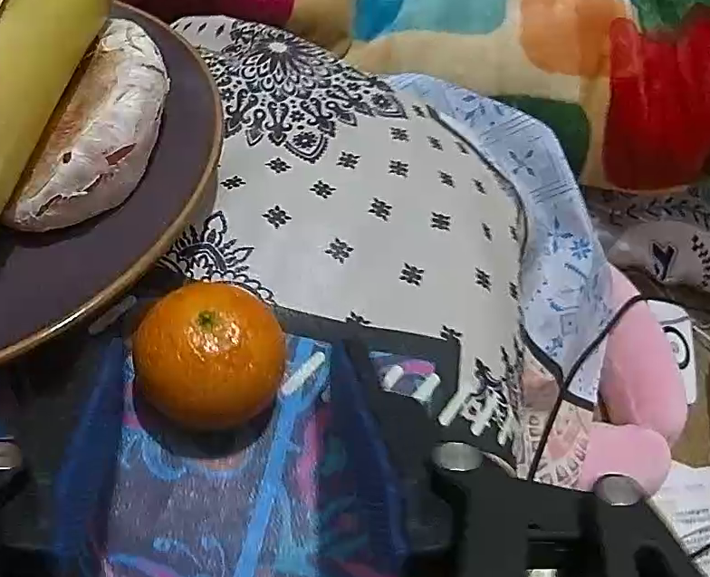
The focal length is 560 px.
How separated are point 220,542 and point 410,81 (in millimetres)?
264

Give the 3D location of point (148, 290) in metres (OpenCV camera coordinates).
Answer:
(-0.052, 0.001, 0.136)

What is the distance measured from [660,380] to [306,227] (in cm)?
32.4

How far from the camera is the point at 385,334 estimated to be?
0.485 ft

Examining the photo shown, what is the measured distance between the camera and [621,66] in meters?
0.382

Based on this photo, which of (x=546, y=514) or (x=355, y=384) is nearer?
(x=546, y=514)

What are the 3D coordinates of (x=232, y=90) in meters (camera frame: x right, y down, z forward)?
(-0.041, -0.069, 0.183)

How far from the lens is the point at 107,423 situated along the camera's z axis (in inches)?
3.65

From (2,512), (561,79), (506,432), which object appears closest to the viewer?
(2,512)

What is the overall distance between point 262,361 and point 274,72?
0.122 m

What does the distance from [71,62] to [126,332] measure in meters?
0.081

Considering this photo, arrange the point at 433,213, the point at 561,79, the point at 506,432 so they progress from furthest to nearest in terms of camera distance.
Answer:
the point at 561,79 > the point at 433,213 > the point at 506,432

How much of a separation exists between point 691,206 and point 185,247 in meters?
0.449

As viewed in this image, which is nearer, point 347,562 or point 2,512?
point 2,512

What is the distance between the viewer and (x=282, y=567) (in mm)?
110

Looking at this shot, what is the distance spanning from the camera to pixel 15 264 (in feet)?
0.407

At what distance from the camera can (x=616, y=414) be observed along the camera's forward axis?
0.359 metres

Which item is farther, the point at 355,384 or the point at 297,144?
the point at 297,144

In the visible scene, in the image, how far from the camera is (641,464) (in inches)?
12.54

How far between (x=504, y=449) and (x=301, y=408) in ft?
0.186

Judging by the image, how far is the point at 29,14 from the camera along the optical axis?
12.0cm

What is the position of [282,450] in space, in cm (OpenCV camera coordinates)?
(-1.5, 3.7, 12.5)

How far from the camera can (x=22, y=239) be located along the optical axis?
0.425 ft
